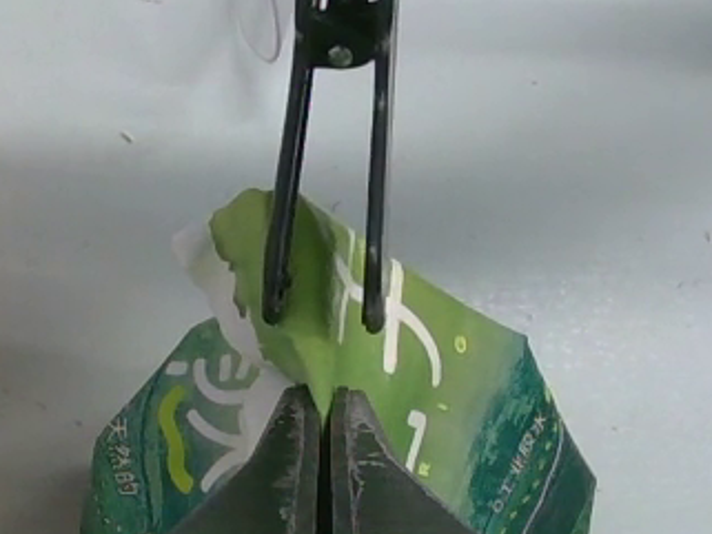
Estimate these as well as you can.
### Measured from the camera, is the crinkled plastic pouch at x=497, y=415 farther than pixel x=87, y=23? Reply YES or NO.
NO.

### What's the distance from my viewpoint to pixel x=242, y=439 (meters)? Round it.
0.19 m.

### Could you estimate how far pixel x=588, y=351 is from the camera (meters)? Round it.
0.34 m.

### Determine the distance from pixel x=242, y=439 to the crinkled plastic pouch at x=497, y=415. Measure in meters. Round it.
0.06 m.

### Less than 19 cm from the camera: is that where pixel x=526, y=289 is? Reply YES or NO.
NO.

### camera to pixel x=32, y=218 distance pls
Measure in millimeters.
325 mm.

